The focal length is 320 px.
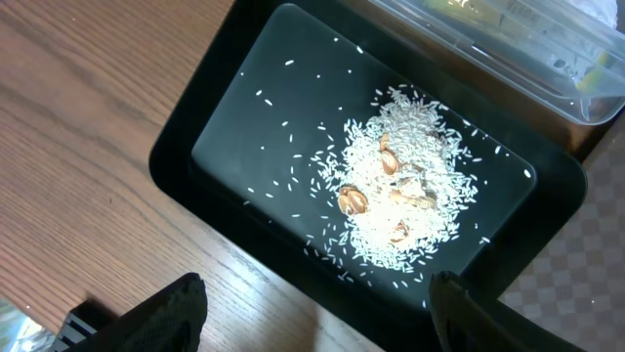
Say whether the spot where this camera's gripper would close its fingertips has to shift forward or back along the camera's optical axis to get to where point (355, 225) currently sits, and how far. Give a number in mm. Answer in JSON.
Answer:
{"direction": "forward", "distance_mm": 172}

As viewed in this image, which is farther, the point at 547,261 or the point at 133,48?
the point at 133,48

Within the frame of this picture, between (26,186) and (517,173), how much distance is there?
45.1 cm

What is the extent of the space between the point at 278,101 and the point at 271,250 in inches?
4.92

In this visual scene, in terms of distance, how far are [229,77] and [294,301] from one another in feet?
0.676

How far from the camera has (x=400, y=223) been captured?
255 millimetres

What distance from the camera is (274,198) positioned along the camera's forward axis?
276 millimetres

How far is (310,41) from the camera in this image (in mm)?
255

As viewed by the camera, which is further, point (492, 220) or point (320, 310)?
point (320, 310)

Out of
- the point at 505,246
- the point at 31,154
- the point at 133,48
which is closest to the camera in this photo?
the point at 505,246

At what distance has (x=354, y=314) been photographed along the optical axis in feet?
0.832

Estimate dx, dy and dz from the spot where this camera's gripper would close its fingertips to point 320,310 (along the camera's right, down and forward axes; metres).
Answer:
(0.006, 0.088, 0.193)

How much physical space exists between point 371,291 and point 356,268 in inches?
0.96

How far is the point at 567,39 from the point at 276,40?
0.203 meters

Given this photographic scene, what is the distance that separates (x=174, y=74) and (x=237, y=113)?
0.226 ft

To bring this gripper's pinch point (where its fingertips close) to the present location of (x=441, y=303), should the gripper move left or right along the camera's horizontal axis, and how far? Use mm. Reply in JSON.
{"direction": "right", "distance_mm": 38}

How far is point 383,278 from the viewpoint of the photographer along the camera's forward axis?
0.892ft

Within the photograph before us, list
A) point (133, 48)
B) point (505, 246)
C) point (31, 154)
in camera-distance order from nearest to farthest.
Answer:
point (505, 246), point (133, 48), point (31, 154)

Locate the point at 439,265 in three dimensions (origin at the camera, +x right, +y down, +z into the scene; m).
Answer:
(0.104, 0.074, 0.264)

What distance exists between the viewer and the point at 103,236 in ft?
1.013

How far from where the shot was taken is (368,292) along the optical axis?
27.5 cm

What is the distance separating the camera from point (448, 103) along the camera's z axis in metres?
0.241

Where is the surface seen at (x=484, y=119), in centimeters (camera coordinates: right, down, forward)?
(12.5, -4.2, 23.2)

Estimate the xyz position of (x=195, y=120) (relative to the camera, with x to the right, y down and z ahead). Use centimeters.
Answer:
(-9.9, -4.6, 26.2)

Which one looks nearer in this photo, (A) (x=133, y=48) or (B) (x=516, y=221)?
(B) (x=516, y=221)

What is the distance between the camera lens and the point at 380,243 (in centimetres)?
26.6

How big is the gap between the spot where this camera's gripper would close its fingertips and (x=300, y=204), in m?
0.179
